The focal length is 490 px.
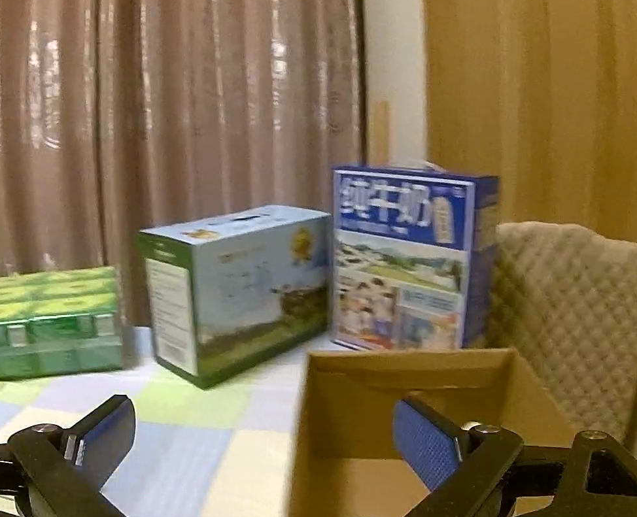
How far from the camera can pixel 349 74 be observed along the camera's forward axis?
149.2cm

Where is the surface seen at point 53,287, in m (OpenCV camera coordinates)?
(-0.439, 0.044, 0.728)

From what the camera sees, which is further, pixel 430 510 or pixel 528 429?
pixel 528 429

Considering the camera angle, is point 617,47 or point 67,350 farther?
point 617,47

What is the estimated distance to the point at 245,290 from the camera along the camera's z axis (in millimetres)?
663

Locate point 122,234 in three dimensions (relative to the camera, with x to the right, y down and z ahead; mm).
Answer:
(-656, -87, 1554)

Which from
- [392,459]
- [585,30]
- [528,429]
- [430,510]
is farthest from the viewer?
[585,30]

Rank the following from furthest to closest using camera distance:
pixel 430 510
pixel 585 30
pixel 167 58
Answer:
pixel 167 58
pixel 585 30
pixel 430 510

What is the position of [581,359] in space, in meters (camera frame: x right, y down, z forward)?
(0.465, 0.167, 0.755)

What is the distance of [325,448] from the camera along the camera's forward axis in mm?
491

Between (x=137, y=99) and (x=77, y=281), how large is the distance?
954 mm

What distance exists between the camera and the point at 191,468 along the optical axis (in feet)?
1.551

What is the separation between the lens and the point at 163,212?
158.0 centimetres

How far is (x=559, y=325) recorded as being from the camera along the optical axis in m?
0.750

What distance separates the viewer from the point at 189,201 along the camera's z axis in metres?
1.631

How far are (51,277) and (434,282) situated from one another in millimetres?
640

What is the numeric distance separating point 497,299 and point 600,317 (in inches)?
8.24

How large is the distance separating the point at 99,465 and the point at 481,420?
0.465 meters

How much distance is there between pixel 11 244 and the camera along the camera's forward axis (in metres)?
1.612

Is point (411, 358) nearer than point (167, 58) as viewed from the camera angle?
Yes

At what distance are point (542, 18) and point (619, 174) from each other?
0.301 m

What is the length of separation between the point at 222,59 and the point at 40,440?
5.184 ft

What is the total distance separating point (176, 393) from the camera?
0.622 meters
